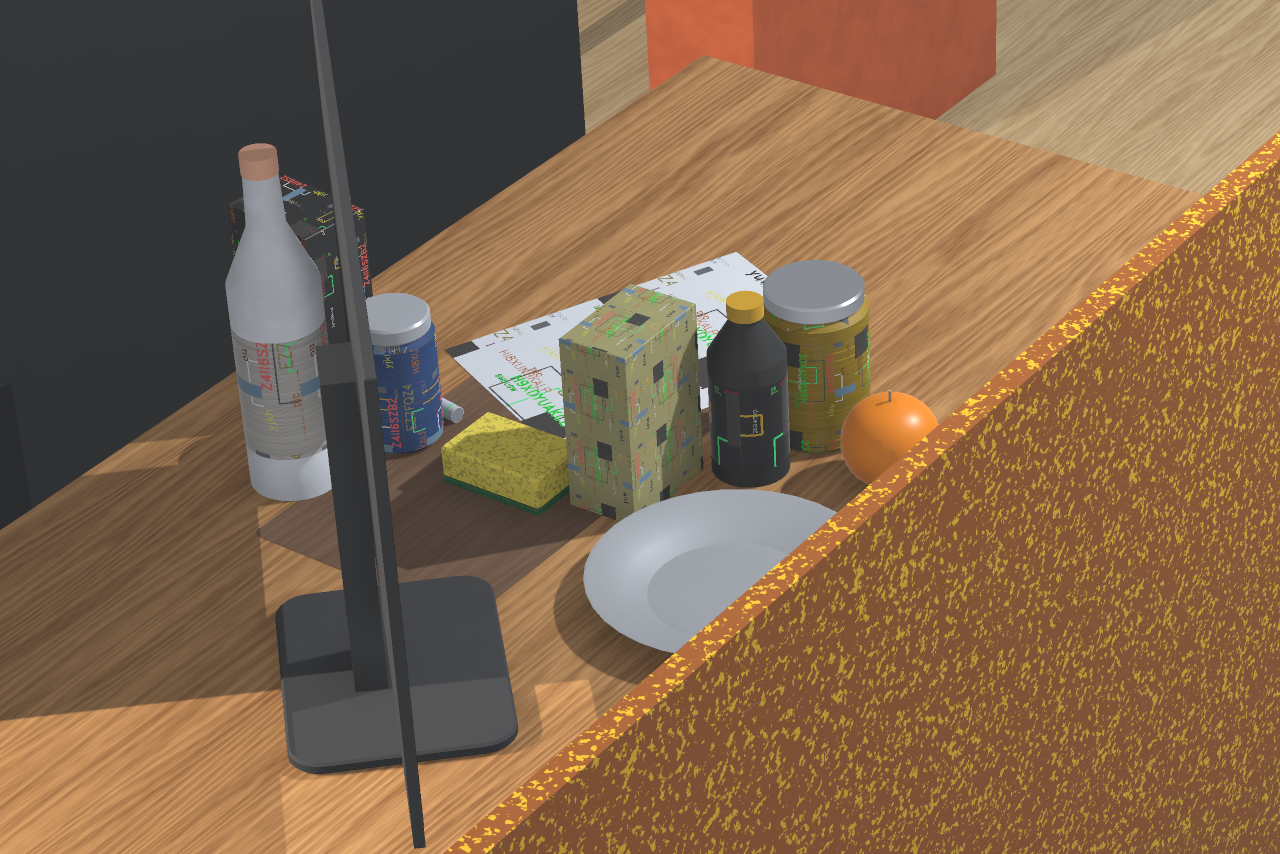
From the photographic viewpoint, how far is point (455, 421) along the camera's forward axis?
2.955m

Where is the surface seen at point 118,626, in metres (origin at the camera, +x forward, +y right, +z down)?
(2.734, -0.405, 0.155)

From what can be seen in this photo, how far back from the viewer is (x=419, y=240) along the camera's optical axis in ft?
11.472

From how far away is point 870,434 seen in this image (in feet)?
9.184

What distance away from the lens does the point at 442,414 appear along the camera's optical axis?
115.41 inches

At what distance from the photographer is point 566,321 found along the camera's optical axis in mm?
3089

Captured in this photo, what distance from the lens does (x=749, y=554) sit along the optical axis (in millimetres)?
2768

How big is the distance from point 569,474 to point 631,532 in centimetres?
8.5

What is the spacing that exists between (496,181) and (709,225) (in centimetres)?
41.6

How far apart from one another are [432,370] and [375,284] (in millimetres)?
288

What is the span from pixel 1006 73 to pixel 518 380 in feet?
7.816

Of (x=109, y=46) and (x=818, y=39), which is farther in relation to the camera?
(x=818, y=39)

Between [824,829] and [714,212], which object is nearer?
[824,829]

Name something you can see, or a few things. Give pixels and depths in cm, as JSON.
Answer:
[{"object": "box", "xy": [631, 402], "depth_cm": 275.5}, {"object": "bottle", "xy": [748, 397], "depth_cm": 280.8}]

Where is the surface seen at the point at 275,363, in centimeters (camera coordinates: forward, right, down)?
(279.9, -28.9, -5.0)

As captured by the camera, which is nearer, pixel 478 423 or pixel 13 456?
pixel 478 423

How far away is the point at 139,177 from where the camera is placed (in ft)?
10.254

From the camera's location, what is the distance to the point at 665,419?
2806 millimetres
